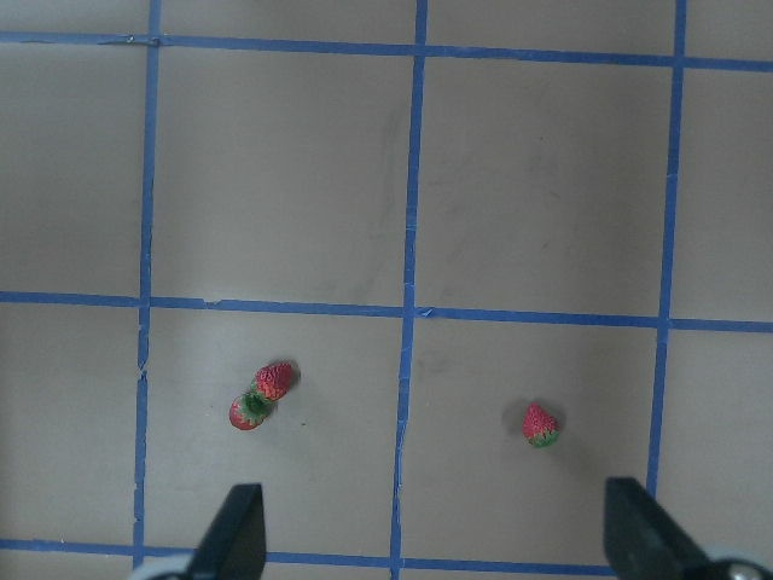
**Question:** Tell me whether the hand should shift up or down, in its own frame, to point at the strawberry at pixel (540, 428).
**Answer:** You'd move down.

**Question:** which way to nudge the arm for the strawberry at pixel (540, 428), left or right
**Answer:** Right, that's it.

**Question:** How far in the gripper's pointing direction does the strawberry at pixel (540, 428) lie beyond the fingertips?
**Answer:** About 32.6 centimetres along the axis.

